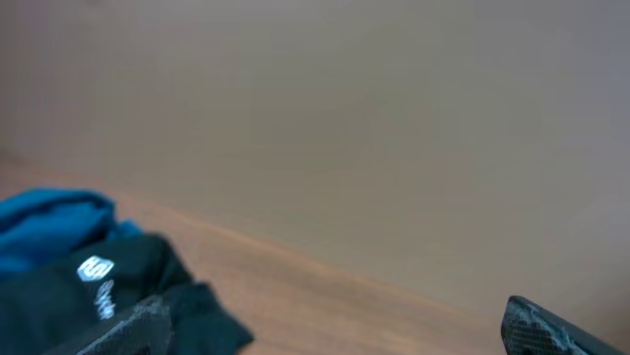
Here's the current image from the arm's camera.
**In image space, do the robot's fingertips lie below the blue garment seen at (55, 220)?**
Yes.

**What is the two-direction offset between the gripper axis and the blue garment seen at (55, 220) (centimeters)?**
Shift 26.6 centimetres left and 9.3 centimetres down.

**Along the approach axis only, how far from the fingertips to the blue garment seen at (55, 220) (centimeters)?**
Roughly 20.2 centimetres.

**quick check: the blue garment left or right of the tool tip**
Left, I think.

